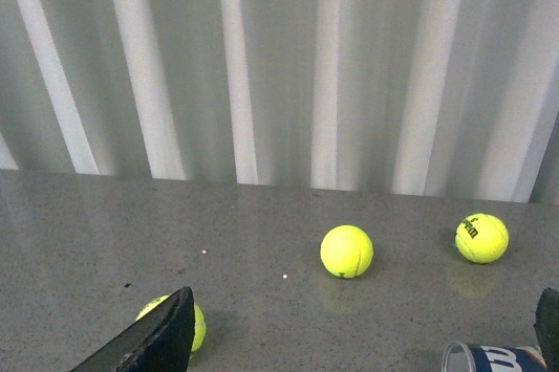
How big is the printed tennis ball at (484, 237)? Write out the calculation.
Physical span ≈ 6.8 cm
Edge pixels: (455, 237), (508, 237)
Span in pixels = 508 − 455 = 53 px
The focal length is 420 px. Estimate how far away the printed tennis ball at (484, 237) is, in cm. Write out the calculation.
Distance = focal length × physical span ÷ span in pixels = 420 × 6.8 ÷ 53 = 53.9 cm
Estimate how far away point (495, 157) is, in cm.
71.8
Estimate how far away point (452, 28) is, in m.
0.597
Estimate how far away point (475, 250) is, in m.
0.562
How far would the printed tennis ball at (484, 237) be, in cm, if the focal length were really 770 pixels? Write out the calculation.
Distance = focal length × physical span ÷ span in pixels = 770 × 6.8 ÷ 53 = 98.8 cm
